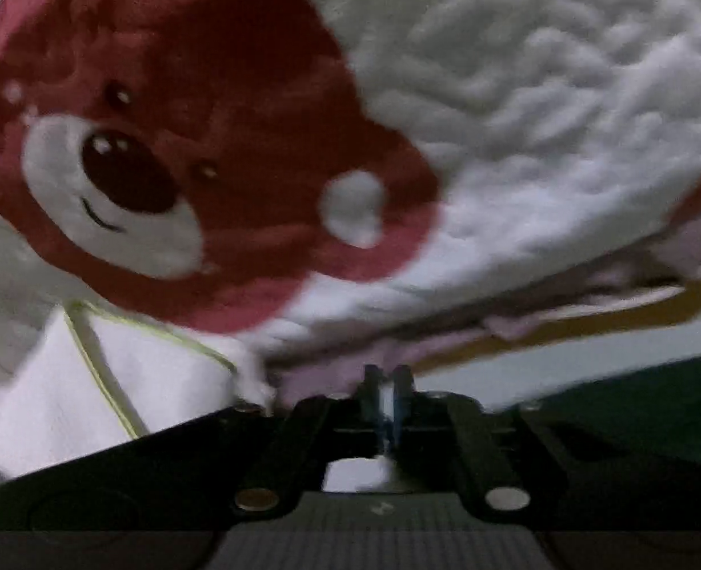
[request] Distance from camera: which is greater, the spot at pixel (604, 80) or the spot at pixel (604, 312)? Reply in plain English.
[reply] I'd go with the spot at pixel (604, 312).
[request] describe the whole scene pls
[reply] A dark gripper points at a white quilted cover printed with a large red bear face and edged with a mauve ruffle. A white cloth with yellow-green trim lies at the left. Past the ruffle on the right there are brown, pale and dark green areas, and the picture is dim and a bit blurry.
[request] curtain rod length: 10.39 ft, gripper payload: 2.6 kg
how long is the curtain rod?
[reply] 10.39 ft
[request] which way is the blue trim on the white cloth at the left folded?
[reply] The trim on that cloth is yellow-green, not blue, and it makes a pointed corner at the top left of the cloth.
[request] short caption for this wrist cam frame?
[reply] Gripper over bear-print quilted bedding
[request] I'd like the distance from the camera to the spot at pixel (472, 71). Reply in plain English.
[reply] 137 millimetres.
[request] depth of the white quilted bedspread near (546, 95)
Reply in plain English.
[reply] I'd say 135 millimetres.
